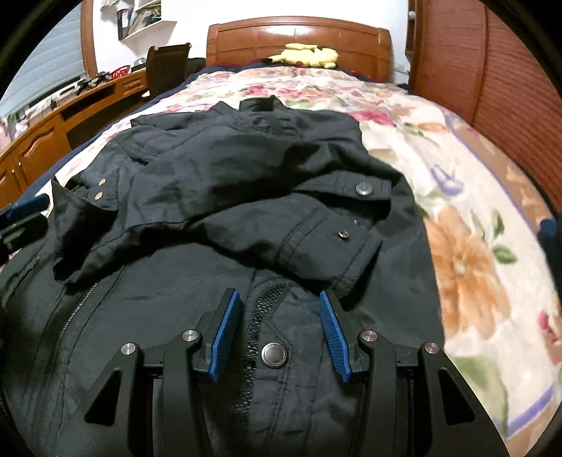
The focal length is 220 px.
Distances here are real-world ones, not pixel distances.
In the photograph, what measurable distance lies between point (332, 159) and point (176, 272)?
0.543 feet

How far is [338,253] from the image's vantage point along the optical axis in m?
0.13

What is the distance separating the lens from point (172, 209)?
162 mm

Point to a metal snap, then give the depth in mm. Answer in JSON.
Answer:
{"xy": [275, 354], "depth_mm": 100}

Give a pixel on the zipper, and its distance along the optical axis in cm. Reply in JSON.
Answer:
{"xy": [260, 316], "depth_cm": 11.6}

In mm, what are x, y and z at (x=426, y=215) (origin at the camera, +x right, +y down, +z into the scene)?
(151, -27, 190)

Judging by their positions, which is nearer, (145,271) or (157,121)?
(145,271)

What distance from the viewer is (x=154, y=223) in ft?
0.50

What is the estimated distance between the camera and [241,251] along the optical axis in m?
0.15

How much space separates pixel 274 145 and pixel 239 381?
179 mm

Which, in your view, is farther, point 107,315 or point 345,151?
point 345,151

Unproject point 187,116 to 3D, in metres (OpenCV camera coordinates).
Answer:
(-0.178, -0.244, 0.352)

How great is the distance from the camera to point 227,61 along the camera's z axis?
1184 mm

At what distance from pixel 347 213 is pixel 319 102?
54.5 centimetres

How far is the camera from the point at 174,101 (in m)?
0.70

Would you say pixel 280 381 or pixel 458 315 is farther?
pixel 458 315

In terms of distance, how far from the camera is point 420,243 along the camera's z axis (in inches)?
5.41

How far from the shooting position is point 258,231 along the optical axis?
144 mm

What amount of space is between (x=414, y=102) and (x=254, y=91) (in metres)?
0.58
